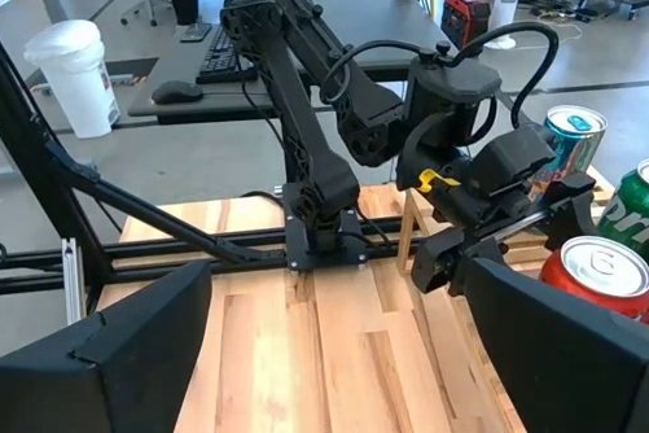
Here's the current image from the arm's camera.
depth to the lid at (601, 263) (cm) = 28
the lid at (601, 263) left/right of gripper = right
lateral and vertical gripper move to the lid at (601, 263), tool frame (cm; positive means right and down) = [19, 8]
